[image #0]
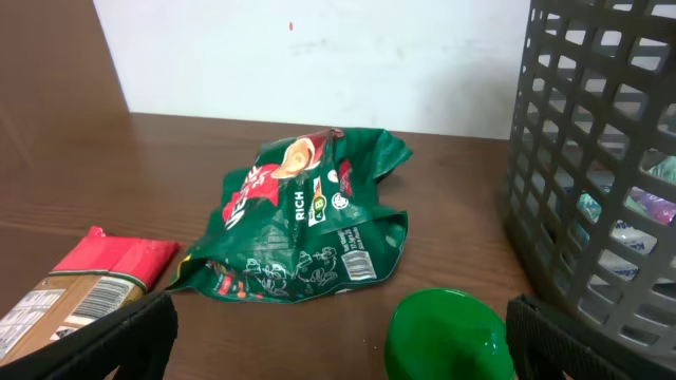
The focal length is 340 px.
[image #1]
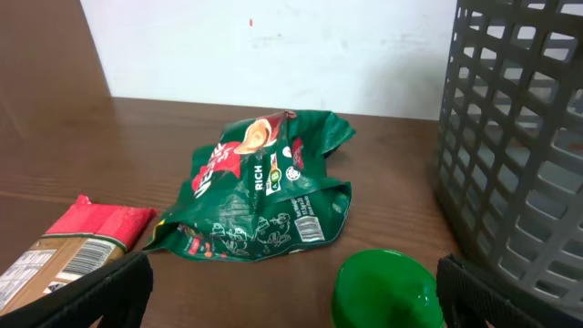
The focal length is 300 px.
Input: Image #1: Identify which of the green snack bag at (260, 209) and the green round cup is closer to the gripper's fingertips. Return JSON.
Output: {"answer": "green round cup"}
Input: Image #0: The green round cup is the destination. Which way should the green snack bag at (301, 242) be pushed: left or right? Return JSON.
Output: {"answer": "right"}
